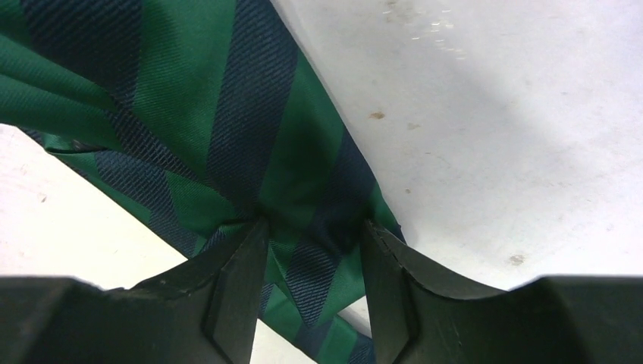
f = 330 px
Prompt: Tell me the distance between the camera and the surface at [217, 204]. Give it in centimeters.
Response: Approximately 13.7 centimetres.

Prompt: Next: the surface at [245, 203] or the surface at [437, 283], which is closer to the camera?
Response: The surface at [437, 283].

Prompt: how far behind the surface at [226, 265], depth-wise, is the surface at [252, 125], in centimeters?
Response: Approximately 2.9 centimetres.

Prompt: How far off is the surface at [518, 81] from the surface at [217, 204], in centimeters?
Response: Approximately 12.4 centimetres.

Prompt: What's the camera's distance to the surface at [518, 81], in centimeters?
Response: Approximately 11.7 centimetres.

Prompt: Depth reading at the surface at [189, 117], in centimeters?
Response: Approximately 11.1 centimetres.

